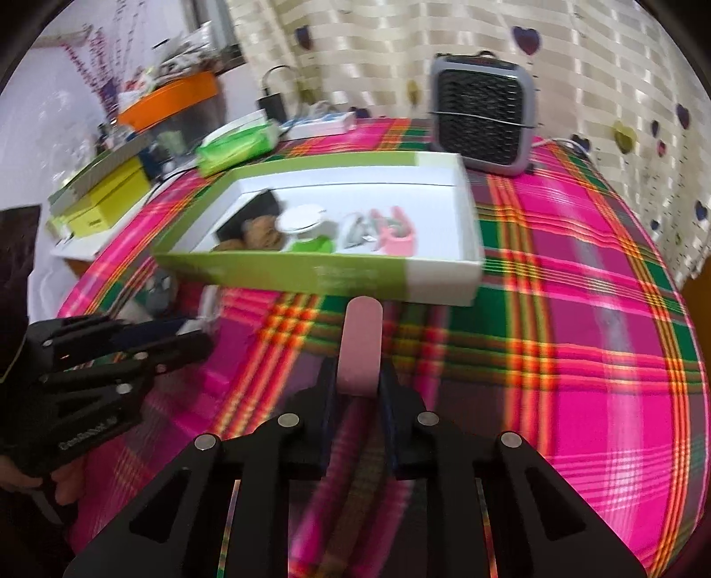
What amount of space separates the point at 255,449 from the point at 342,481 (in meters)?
0.058

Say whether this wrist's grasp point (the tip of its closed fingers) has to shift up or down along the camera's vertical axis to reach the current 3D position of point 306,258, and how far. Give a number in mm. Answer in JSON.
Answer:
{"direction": "up", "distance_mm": 58}

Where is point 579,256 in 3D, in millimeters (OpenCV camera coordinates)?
(181, -33, 162)

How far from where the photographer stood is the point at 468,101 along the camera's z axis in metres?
0.206

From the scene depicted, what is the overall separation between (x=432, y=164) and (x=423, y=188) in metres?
0.025

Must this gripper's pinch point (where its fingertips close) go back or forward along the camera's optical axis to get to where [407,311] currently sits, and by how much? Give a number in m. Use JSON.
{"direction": "forward", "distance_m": 0.025}

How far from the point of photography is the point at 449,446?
0.211 ft

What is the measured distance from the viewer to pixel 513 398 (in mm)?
112

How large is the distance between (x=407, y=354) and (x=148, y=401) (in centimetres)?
16.8

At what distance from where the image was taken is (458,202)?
206 mm

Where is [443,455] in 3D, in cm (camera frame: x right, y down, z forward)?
(2.4, 4.2, 6.1)

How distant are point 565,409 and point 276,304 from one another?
0.594ft

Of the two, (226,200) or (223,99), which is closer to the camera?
(226,200)

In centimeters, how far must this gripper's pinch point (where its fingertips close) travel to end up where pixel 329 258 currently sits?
6.0

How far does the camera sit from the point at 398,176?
239mm

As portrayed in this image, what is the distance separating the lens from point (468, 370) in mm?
126

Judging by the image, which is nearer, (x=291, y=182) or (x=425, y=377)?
(x=425, y=377)

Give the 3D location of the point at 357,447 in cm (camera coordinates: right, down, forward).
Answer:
(0.2, 6.7, 11.0)

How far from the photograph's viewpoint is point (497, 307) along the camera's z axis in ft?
0.481

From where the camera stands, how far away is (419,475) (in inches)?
2.59

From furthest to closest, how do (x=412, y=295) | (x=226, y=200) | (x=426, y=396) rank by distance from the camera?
(x=226, y=200)
(x=412, y=295)
(x=426, y=396)

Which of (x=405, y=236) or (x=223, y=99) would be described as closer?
(x=405, y=236)

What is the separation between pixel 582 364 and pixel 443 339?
8.8 cm

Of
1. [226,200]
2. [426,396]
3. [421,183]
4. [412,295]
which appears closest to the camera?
[426,396]

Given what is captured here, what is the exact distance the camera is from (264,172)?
263mm

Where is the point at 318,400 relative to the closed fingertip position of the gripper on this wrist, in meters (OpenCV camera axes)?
(-0.013, -0.001, -0.040)
